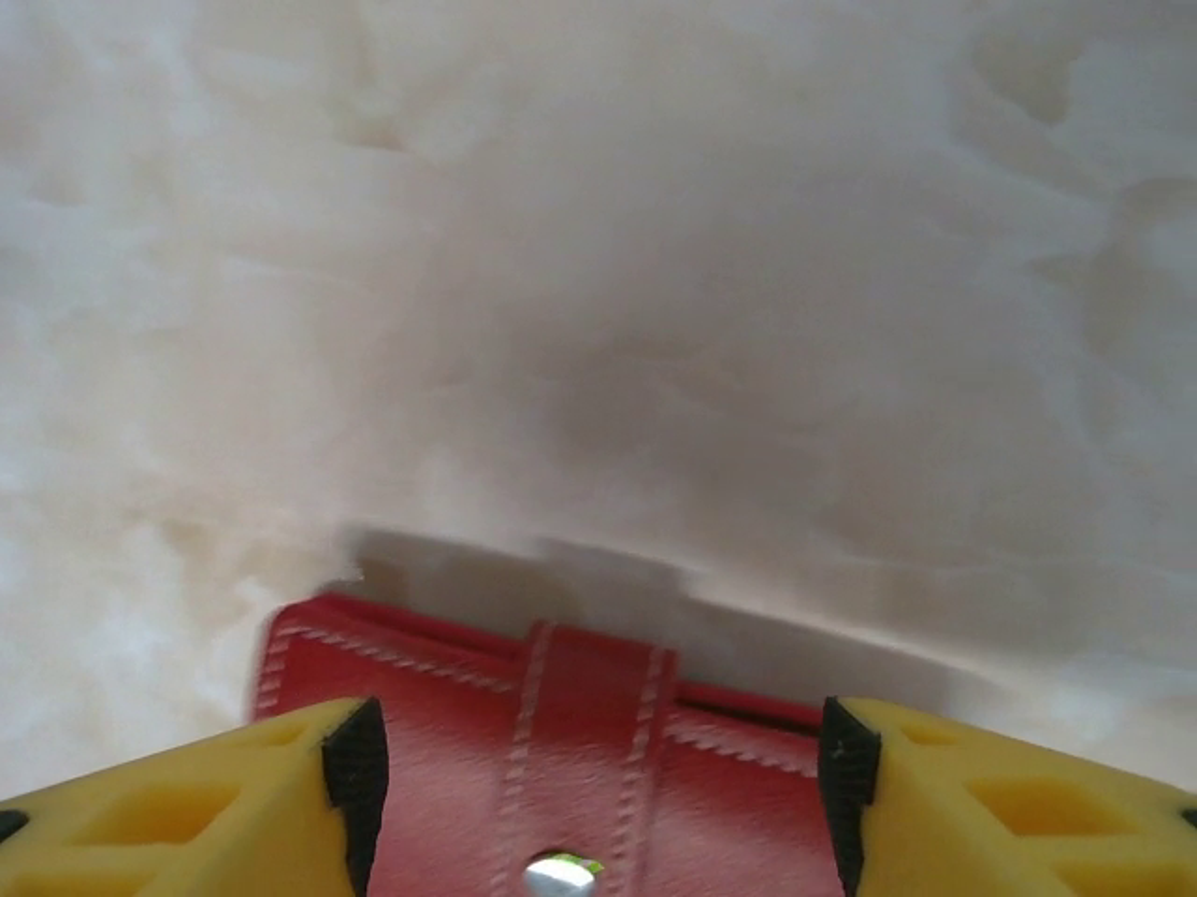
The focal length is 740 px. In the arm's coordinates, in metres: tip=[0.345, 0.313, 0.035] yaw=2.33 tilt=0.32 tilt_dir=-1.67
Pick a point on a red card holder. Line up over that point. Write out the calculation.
Red card holder: at (563, 739)
Going straight down, the gripper lands at: (618, 694)
Offset right in the image ≈ -0.007 m
Offset up in the image ≈ -0.007 m
Image right, in the arm's axes = (cos(yaw), sin(yaw)) = (cos(2.33), sin(2.33)) = (-0.688, 0.725)
Image up, in the arm's axes = (-sin(yaw), cos(yaw)) = (-0.725, -0.688)
Move = offset right · image right + offset up · image up = -0.007 · (-0.688, 0.725) + (-0.007) · (-0.725, -0.688) = (0.010, 0.000) m
Goal = tip + move = (0.345, 0.313) + (0.010, 0.000) = (0.355, 0.313) m
Distance to move = √(0.010² + 0.000²) = 0.010 m
Lined up already (within 0.02 m)? 0.010 < 0.02, so yes
